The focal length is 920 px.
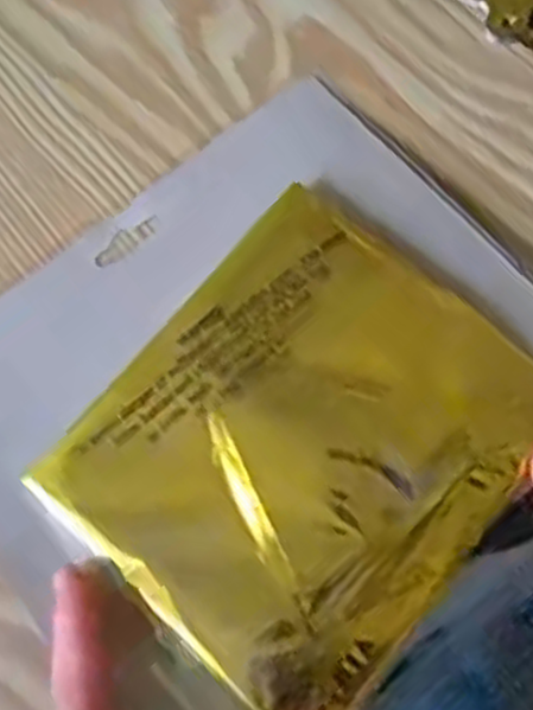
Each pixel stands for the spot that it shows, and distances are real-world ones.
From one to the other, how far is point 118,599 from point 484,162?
0.653 feet

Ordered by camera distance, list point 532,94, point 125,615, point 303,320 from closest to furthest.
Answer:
point 125,615
point 303,320
point 532,94

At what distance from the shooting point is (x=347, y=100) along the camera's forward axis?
0.345 metres

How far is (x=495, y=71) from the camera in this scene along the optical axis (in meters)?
0.352

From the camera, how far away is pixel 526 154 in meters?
0.343

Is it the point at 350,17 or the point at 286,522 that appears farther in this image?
the point at 350,17

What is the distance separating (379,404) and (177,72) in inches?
6.03

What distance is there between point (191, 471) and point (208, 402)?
0.073 ft

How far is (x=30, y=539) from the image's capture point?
30.0 centimetres

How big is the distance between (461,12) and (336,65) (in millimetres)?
58

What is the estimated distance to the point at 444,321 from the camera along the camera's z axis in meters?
0.311

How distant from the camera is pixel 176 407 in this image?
0.304 meters

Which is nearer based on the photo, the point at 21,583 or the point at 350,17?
the point at 21,583

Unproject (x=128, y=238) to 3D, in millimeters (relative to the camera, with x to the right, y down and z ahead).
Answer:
(-50, -43, 333)

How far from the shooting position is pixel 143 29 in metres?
0.357

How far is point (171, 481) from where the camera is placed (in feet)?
0.974

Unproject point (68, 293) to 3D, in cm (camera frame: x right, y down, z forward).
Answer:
(-7.1, -2.2, 32.8)

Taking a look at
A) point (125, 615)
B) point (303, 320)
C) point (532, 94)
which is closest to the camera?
point (125, 615)

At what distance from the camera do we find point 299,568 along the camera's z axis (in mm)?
287

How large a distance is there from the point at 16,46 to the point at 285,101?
0.113m

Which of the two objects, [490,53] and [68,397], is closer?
[68,397]

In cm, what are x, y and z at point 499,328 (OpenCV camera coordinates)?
(7.7, -0.9, 31.0)

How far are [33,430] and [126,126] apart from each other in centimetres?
12.0
